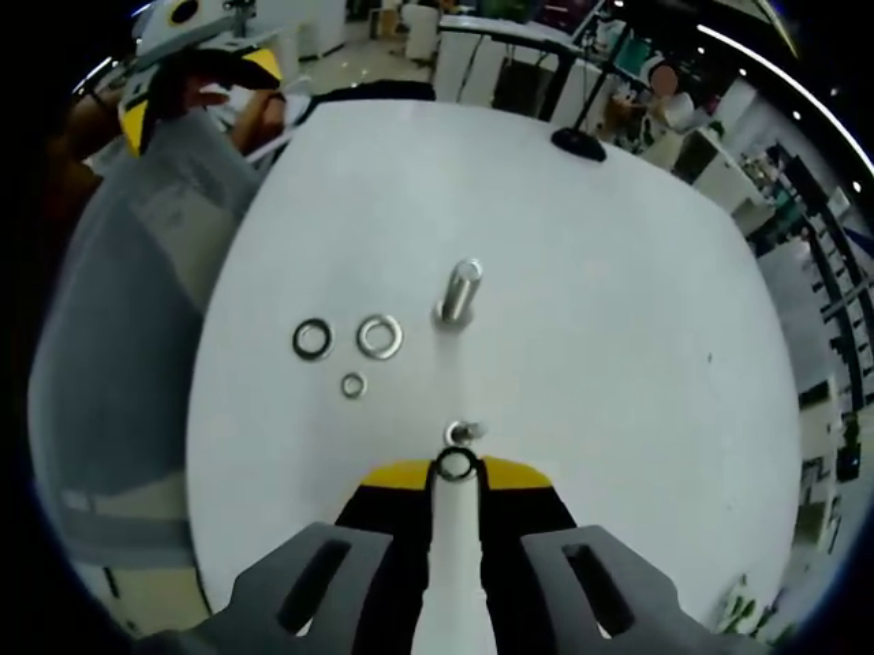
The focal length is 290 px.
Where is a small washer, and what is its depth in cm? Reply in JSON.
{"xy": [387, 321], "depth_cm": 22.7}
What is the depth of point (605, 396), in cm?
22.8
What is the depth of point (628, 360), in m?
0.246
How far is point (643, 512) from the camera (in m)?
0.187
